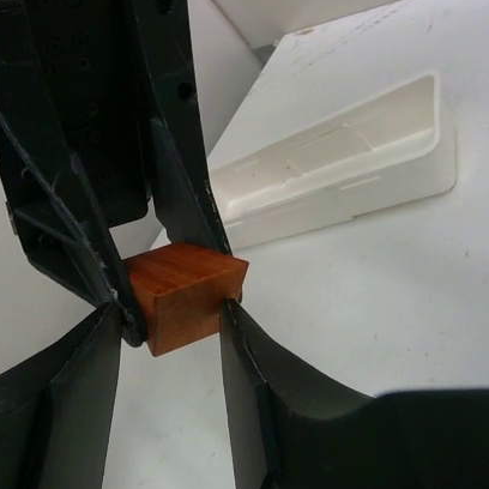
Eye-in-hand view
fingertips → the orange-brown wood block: 0.7 inches
